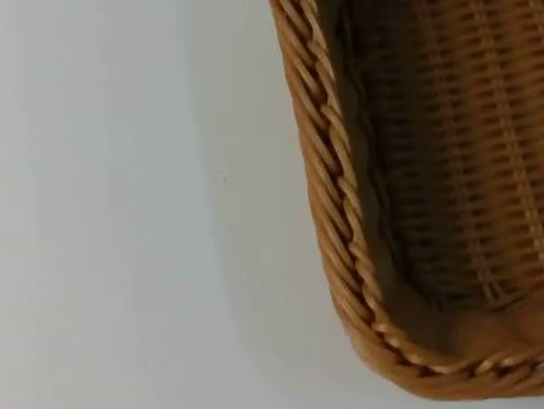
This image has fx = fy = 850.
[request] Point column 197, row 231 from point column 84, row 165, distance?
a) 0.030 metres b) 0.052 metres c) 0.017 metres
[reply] b
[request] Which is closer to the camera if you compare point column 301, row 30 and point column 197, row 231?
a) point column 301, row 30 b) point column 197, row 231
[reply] a
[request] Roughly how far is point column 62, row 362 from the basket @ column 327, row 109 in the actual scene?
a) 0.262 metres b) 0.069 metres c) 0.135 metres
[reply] c
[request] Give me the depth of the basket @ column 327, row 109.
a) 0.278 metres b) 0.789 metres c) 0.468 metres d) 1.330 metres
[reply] a
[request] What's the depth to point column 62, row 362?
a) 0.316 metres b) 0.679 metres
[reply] a
